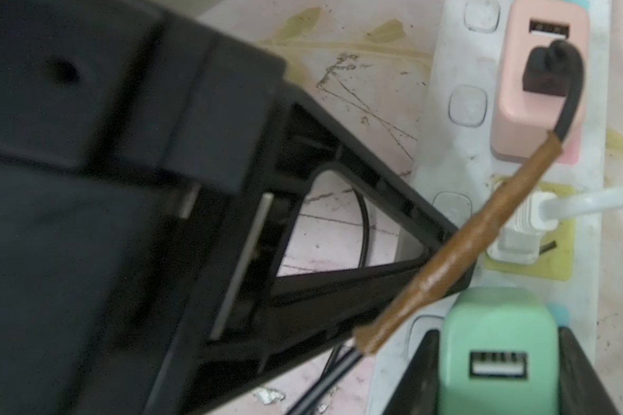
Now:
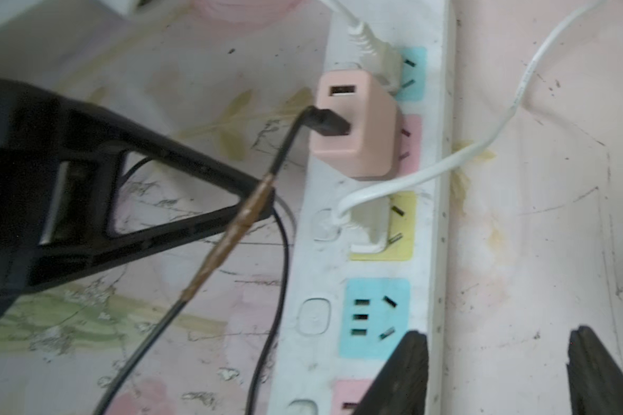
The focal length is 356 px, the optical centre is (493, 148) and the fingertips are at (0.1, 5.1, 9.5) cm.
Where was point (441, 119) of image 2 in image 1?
[606, 97]
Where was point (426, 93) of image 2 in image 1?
[589, 59]
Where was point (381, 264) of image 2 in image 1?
[527, 280]
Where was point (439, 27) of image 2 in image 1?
out of view
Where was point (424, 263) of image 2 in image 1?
[587, 287]
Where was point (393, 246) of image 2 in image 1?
[544, 258]
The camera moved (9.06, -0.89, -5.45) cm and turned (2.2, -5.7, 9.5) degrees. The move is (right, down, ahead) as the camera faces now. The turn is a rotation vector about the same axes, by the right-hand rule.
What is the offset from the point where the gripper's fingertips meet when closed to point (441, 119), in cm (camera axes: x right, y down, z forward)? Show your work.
Same point in image 1: (606, 97)
Lens distortion: small
Without the rotation = (606, 97) rotated by (-2.2, 5.7, -9.5) degrees = (636, 88)
Parallax in x = 636 - 441 = 195 px
Pixels from centre = 636 - 493 = 143 px
Depth = (focal length × move right - pixels from centre × move ahead) / parallax = (356 × 9.06 - 143 × (-5.45)) / 195 = (3225.36 - (-779.35)) / 195 = 4004.71 / 195 = 20.5 cm
Right of the camera ≈ -3.0 cm
Down from the camera ≈ -1.5 cm
From the fingertips = (right, down, depth) - fingertips = (-3.0, -1.5, 20.5) - (0.1, 5.1, 9.5) = (-3.1, -6.6, 11.0) cm
Would the fingertips close on that exact spot? no
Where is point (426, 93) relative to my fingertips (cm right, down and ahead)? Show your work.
Same point in image 1: (589, 59)
Lens distortion: small
Without the rotation = (589, 59) rotated by (-2.2, 5.7, -9.5) degrees = (611, 53)
Parallax in x = 611 - 426 = 185 px
Pixels from centre = 611 - 493 = 118 px
Depth = (focal length × move right - pixels from centre × move ahead) / parallax = (356 × 9.06 - 118 × (-5.45)) / 185 = (3225.36 - (-643.1)) / 185 = 3868.46 / 185 = 20.9 cm
Right of the camera ≈ -3.9 cm
Down from the camera ≈ -3.0 cm
From the fingertips = (right, down, depth) - fingertips = (-3.9, -3.0, 20.9) - (0.1, 5.1, 9.5) = (-4.0, -8.1, 11.4) cm
Would the fingertips close on that exact spot? no
